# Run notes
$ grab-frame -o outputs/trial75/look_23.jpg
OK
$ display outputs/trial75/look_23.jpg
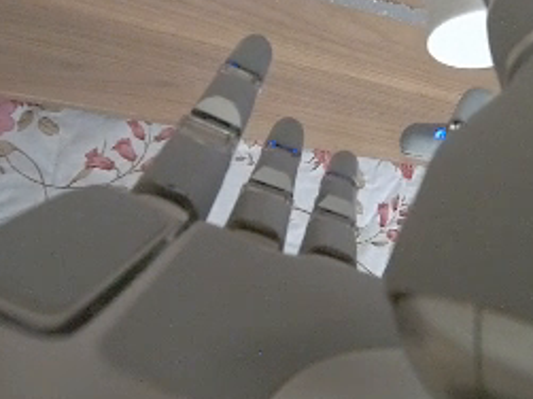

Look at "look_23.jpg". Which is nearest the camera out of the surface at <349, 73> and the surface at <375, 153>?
The surface at <349, 73> is in front.
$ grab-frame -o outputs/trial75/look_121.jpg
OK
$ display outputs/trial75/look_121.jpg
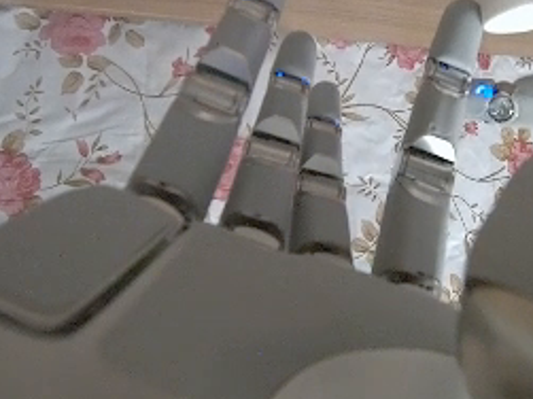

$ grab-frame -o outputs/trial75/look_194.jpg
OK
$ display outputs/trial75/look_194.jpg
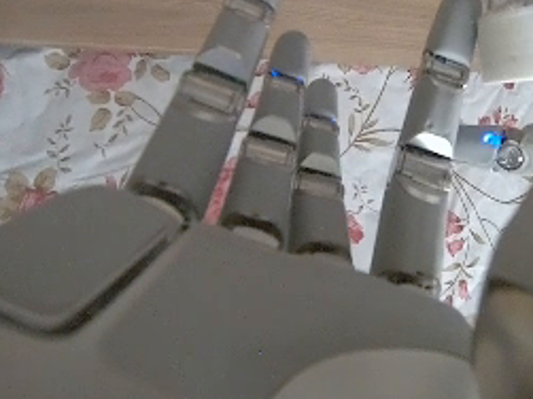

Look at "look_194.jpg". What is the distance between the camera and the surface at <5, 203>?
21.5 inches, roughly.
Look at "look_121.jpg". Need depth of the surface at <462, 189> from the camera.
Around 21.7 inches.
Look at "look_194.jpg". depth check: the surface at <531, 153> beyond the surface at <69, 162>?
no
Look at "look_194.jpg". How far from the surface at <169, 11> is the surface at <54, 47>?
Roughly 6.1 inches in a straight line.
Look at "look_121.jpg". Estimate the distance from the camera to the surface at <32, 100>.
About 21.5 inches.
